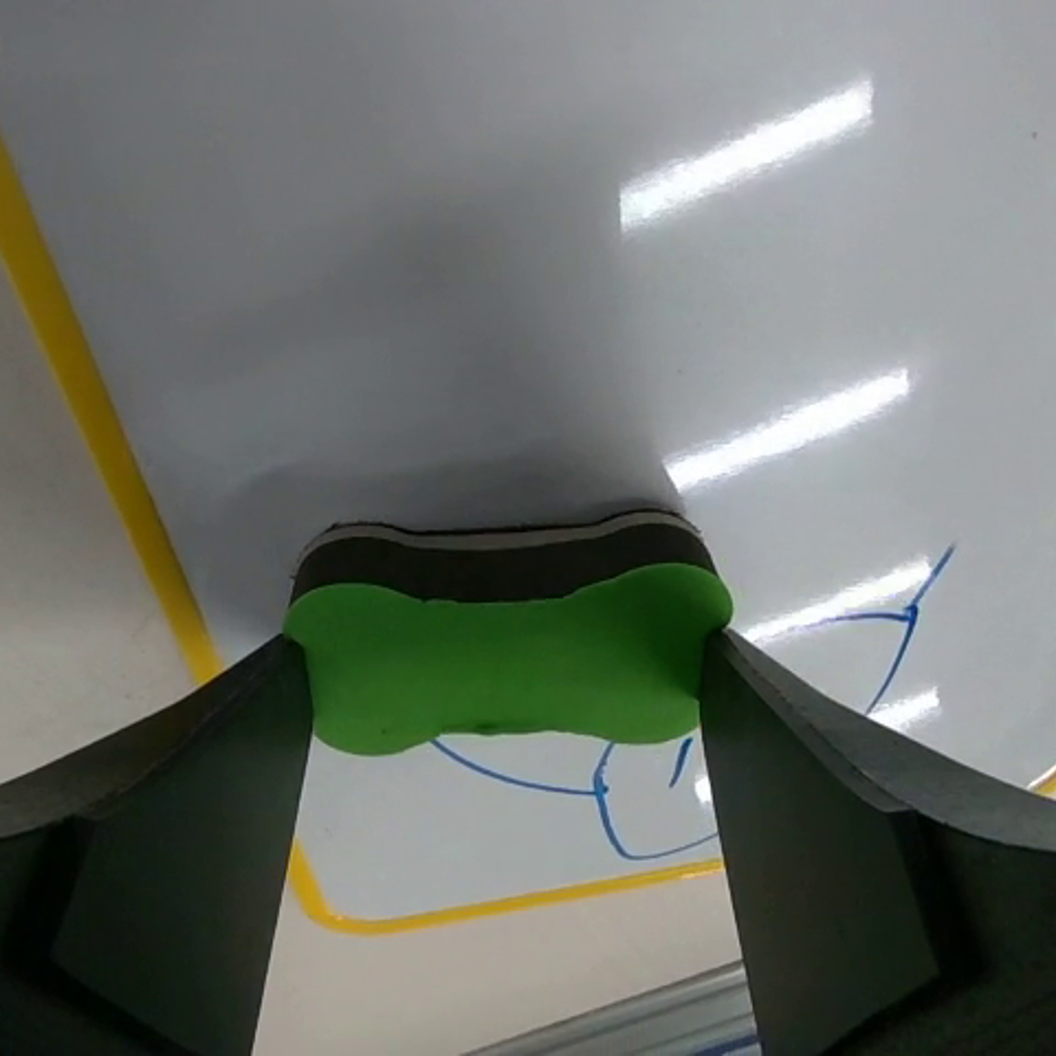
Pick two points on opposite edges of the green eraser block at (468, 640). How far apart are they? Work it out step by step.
Real size: about 6.6 cm
Edge pixels: (300, 644), (707, 636)
Size in the image = sqrt((707 - 300)^2 + (644 - 636)^2) = 407 px
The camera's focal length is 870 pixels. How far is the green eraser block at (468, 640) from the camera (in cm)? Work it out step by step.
Distance = focal length * real size / size in the image = 870 * 6.6 / 407 = 14.1 cm
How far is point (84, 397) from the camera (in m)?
0.12
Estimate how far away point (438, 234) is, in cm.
11.7
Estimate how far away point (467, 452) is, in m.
0.14
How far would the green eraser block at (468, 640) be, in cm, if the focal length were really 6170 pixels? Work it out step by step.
Distance = focal length * real size / size in the image = 6170 * 6.6 / 407 = 100.1 cm
